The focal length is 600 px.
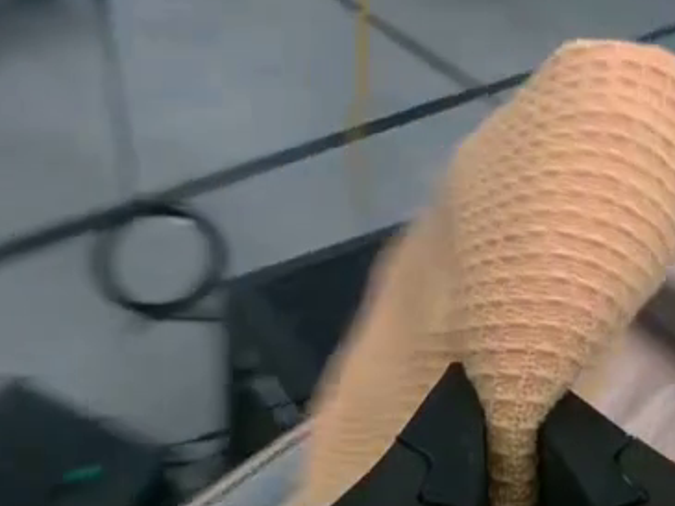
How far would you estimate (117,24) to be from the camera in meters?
2.484

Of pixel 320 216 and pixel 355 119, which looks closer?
pixel 320 216

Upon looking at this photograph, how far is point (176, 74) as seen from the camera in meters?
2.304

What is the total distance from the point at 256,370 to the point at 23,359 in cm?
80.2

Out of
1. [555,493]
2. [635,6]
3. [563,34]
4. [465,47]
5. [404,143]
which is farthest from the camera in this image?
[635,6]

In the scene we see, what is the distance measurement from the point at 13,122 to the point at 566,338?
2150 millimetres

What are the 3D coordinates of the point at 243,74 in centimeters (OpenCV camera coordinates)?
(-34.3, -67.0, 237.2)

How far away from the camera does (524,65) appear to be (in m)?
2.888

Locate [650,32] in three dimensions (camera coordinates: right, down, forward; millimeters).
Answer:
(1968, -1404, 3566)

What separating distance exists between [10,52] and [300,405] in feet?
6.662

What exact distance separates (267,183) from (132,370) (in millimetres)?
759

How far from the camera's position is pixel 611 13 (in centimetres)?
369.5

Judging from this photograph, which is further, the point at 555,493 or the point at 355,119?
the point at 355,119

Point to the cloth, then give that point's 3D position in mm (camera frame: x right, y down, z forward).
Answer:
(577,218), at (35, -5, 83)

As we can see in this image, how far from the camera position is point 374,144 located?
7.159 ft

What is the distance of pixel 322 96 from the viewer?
2359 millimetres

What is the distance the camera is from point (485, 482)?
0.065 m

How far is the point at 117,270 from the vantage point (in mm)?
1537
